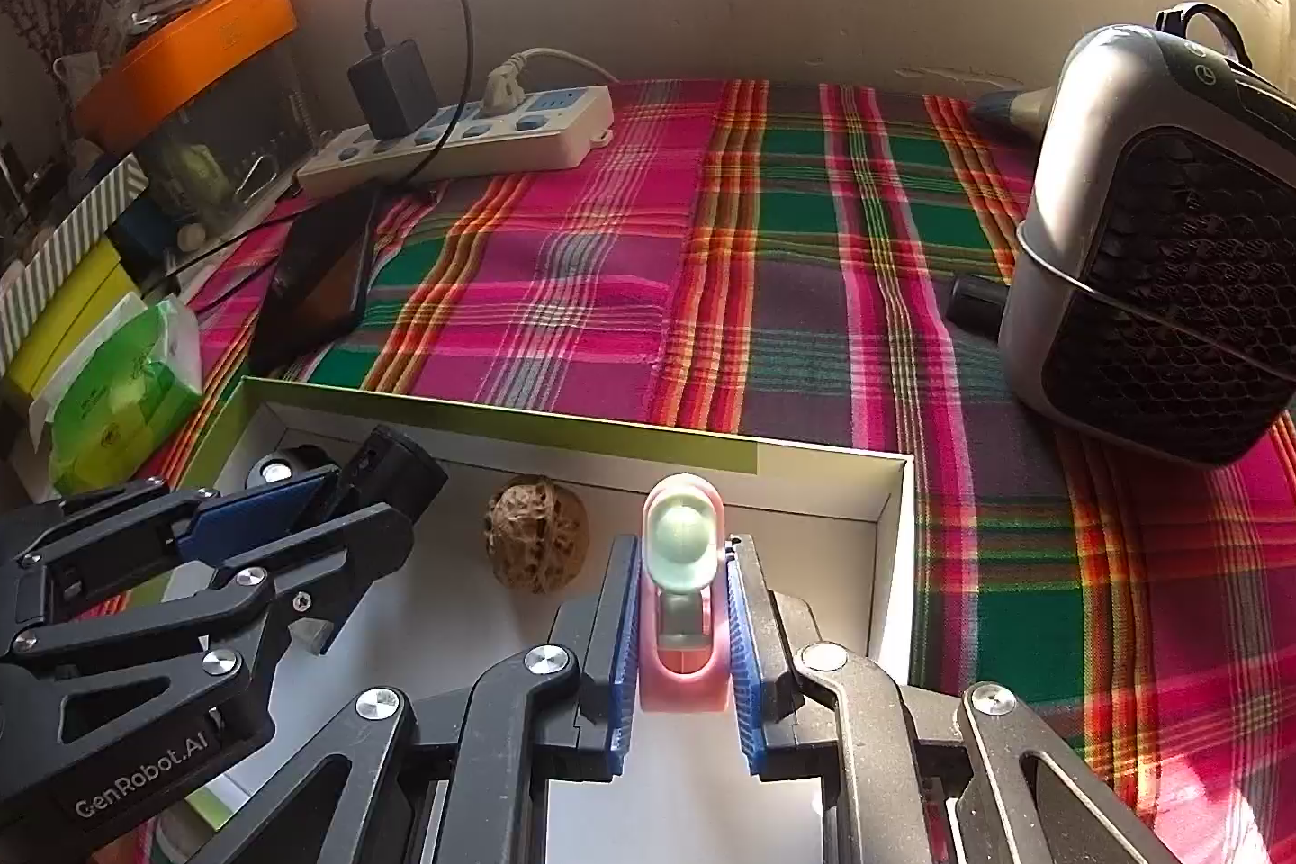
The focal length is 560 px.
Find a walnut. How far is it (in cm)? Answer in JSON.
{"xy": [537, 534], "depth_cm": 13.4}
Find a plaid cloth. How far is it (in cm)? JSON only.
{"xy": [748, 265], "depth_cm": 22.3}
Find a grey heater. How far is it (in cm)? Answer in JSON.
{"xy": [1132, 351], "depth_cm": 11.7}
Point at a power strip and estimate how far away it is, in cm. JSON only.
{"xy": [553, 128], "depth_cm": 28.1}
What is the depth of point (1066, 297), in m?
0.121
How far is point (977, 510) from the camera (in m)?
0.148
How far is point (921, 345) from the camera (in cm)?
18.7
